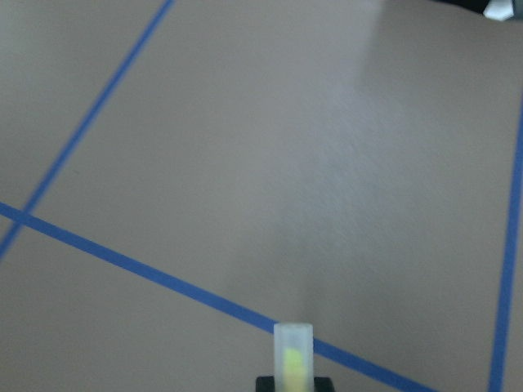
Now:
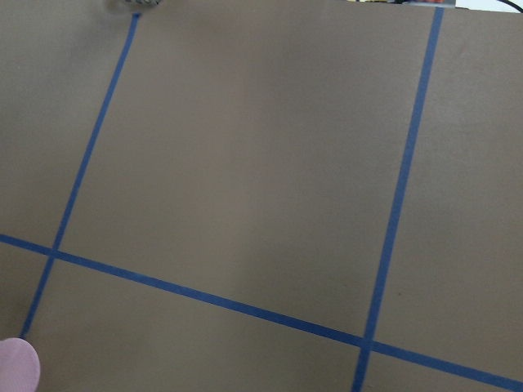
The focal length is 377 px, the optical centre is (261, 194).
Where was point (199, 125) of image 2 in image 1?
out of view
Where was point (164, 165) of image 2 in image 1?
out of view
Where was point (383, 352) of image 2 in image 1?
[61, 238]
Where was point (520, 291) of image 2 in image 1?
[220, 199]
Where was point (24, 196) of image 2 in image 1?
out of view
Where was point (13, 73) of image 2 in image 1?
out of view
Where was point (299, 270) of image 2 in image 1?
[14, 150]
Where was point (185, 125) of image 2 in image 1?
out of view
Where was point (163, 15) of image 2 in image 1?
out of view
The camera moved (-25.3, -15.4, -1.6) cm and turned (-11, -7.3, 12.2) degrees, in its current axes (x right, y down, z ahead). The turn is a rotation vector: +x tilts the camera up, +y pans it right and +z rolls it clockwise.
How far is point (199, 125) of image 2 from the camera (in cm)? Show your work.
In image 1: out of view, so can't triangulate
Estimated depth ≈ 48.2 cm
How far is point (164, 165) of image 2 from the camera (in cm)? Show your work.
In image 1: out of view, so can't triangulate
Estimated depth ≈ 47.8 cm
